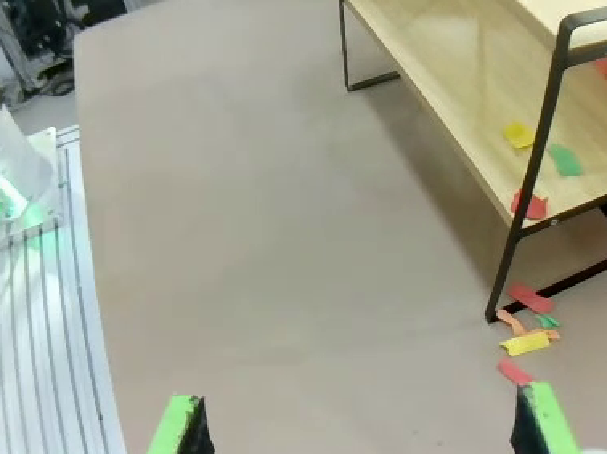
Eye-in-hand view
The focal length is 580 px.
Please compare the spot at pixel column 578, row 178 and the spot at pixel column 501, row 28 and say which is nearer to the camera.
The spot at pixel column 578, row 178 is nearer the lens.
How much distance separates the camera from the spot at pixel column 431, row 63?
Approximately 0.580 m.
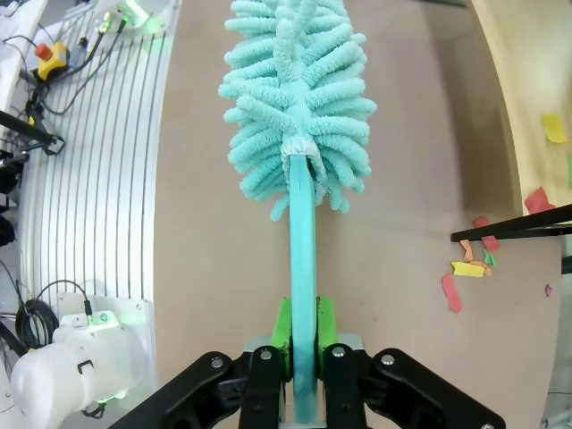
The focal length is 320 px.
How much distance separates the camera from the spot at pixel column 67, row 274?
Approximately 0.580 m.
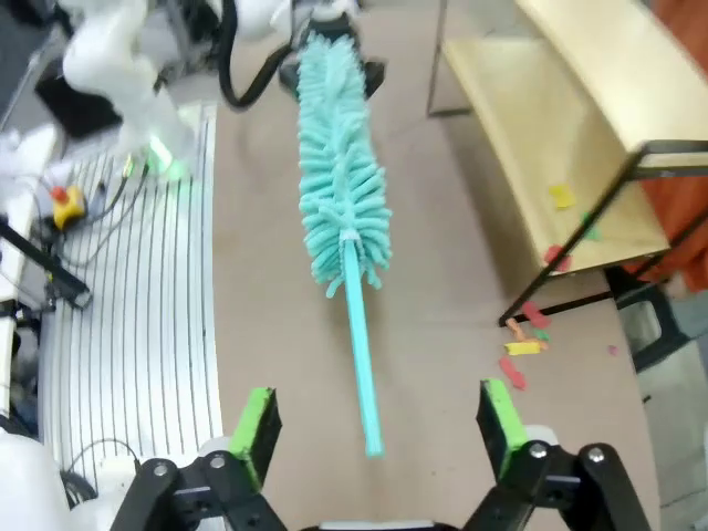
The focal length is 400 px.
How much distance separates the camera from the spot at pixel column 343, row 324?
Approximately 0.539 m.
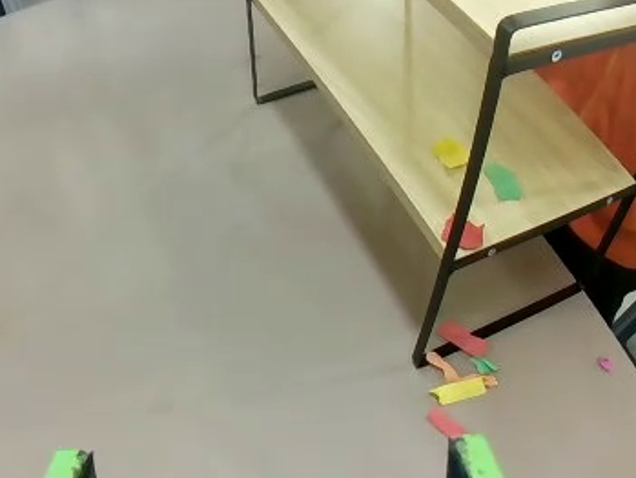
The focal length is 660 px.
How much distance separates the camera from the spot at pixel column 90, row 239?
Approximately 0.678 m.
